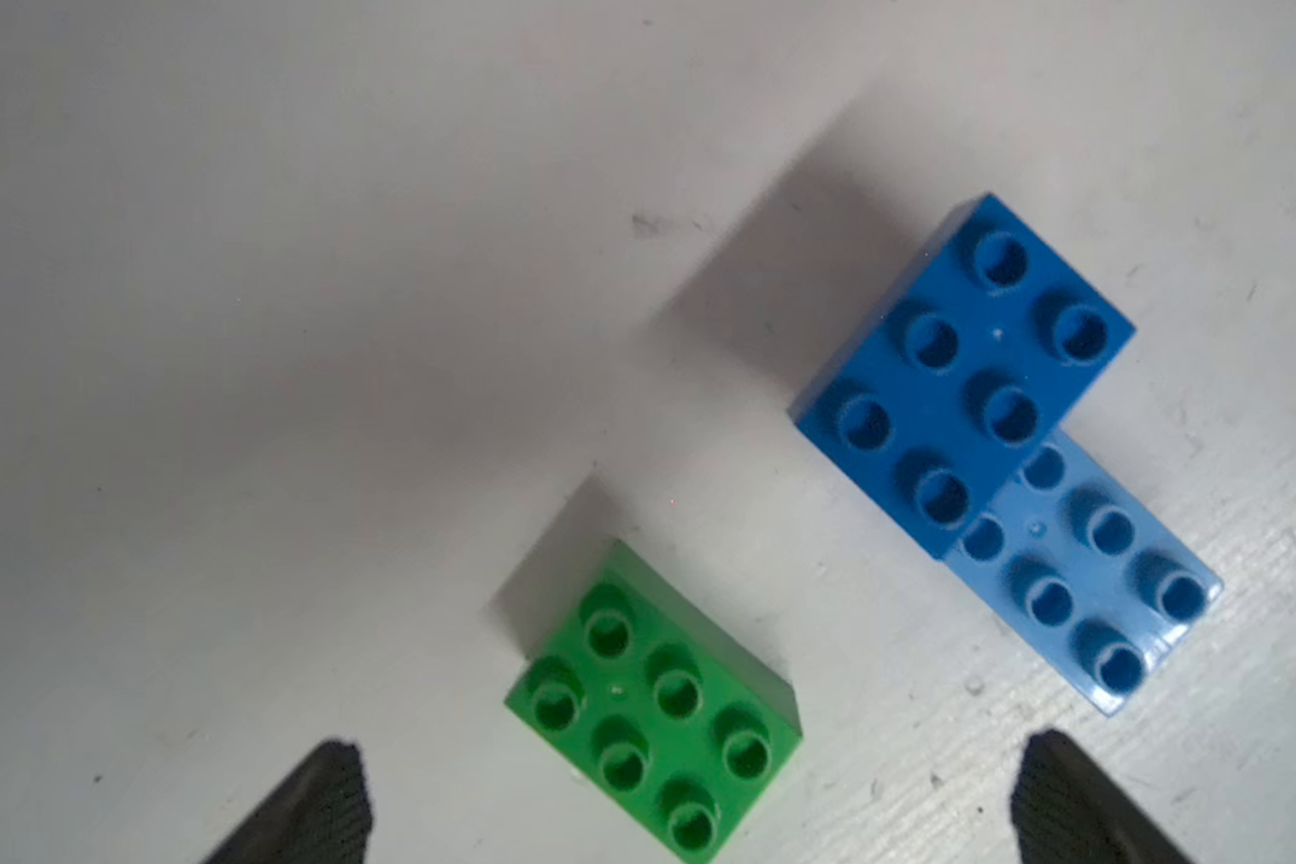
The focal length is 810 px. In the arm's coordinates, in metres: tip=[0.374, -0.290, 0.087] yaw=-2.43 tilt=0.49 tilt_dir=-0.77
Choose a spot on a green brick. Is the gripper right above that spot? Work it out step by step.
Green brick: at (654, 705)
Going straight down, the gripper lands at: (697, 576)
Gap right in the image ≈ -0.007 m
Gap up in the image ≈ -0.016 m
Image right, in the arm's axes = (cos(yaw), sin(yaw)) = (cos(-2.43), sin(-2.43)) = (-0.757, -0.653)
Image up, in the arm's axes = (-sin(yaw), cos(yaw)) = (0.653, -0.757)
Move = gap right × image right + gap up × image up = -0.007 × (-0.757, -0.653) + (-0.016) × (0.653, -0.757) = (-0.005, 0.017) m
Target = tip + move = (0.374, -0.290) + (-0.005, 0.017) = (0.369, -0.273) m
Length of the move = √((-0.005)² + 0.017²) = 0.018 m
Lined up (within 0.02 m)? 0.018 < 0.02, so yes
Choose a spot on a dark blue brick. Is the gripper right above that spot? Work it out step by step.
Dark blue brick: at (965, 368)
Going straight down, the gripper lands at: (697, 576)
Gap right in the image ≈ 0.044 m
Gap up in the image ≈ 0.042 m
Image right, in the arm's axes = (cos(yaw), sin(yaw)) = (cos(-2.43), sin(-2.43)) = (-0.757, -0.653)
Image up, in the arm's axes = (-sin(yaw), cos(yaw)) = (0.653, -0.757)
Move = gap right × image right + gap up × image up = 0.044 × (-0.757, -0.653) + 0.042 × (0.653, -0.757) = (-0.006, -0.061) m
Target = tip + move = (0.374, -0.290) + (-0.006, -0.061) = (0.368, -0.351) m
Length of the move = √((-0.006)² + (-0.061)²) = 0.061 m
Lined up (within 0.02 m)? 0.061 ≥ 0.02, so no
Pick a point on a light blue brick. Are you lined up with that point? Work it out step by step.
Light blue brick: at (1094, 582)
Going straight down, the gripper lands at: (697, 576)
Gap right in the image ≈ 0.073 m
Gap up in the image ≈ 0.005 m
Image right, in the arm's axes = (cos(yaw), sin(yaw)) = (cos(-2.43), sin(-2.43)) = (-0.757, -0.653)
Image up, in the arm's axes = (-sin(yaw), cos(yaw)) = (0.653, -0.757)
Move = gap right × image right + gap up × image up = 0.073 × (-0.757, -0.653) + 0.005 × (0.653, -0.757) = (-0.052, -0.051) m
Target = tip + move = (0.374, -0.290) + (-0.052, -0.051) = (0.322, -0.341) m
Length of the move = √((-0.052)² + (-0.051)²) = 0.073 m
Lined up (within 0.02 m)? 0.073 ≥ 0.02, so no
